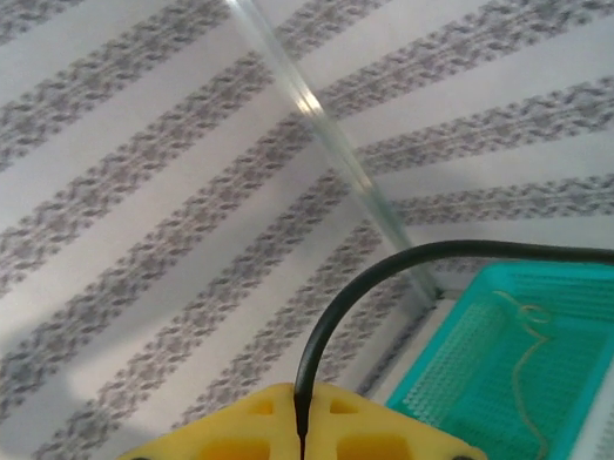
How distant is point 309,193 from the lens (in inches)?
35.89

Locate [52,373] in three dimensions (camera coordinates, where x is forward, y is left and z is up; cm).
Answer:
(67.1, 38.0, -21.5)

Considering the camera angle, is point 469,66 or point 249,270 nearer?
point 469,66

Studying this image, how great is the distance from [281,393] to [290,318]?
816 mm

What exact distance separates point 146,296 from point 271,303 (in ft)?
0.763

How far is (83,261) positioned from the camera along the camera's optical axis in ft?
2.283

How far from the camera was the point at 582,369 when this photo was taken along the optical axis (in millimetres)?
674

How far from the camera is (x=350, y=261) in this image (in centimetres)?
96.4

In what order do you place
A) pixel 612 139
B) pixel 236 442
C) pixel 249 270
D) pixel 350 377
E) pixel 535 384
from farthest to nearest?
pixel 350 377 → pixel 249 270 → pixel 535 384 → pixel 612 139 → pixel 236 442

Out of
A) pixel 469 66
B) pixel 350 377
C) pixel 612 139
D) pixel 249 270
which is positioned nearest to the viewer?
pixel 612 139

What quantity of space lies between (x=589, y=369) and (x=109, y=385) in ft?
2.364

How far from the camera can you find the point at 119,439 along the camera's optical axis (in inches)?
28.34

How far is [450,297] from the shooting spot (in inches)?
40.34

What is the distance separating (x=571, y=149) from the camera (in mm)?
627

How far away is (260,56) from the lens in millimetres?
857

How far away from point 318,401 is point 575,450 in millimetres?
541

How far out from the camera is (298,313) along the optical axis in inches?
35.33

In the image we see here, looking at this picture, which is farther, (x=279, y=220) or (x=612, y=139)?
(x=279, y=220)

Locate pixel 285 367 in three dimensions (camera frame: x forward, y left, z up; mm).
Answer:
(882, 41, -265)

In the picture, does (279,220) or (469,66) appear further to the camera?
(279,220)

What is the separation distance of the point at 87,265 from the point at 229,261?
0.769 feet

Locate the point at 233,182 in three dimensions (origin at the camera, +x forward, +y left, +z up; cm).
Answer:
(82.7, 13.3, 8.5)

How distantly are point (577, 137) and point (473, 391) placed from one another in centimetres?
41.8
